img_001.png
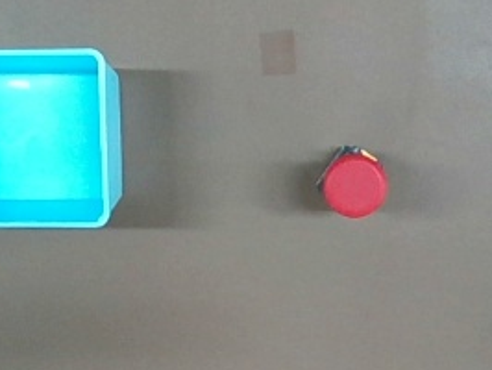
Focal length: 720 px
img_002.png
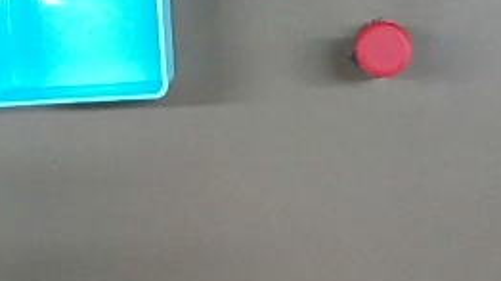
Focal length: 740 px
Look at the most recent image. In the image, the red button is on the right.
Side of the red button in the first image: right.
